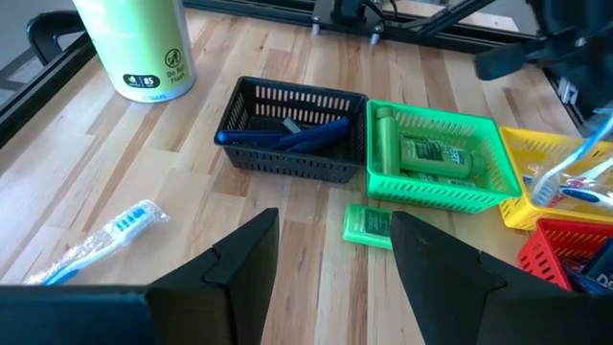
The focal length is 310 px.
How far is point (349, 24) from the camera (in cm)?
55.0
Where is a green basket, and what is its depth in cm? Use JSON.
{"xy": [469, 130], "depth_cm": 37.8}
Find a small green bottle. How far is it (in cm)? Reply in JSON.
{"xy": [367, 225], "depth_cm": 30.4}
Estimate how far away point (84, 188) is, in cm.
32.4
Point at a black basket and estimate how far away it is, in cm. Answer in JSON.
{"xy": [266, 101], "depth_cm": 39.2}
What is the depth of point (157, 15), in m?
0.333
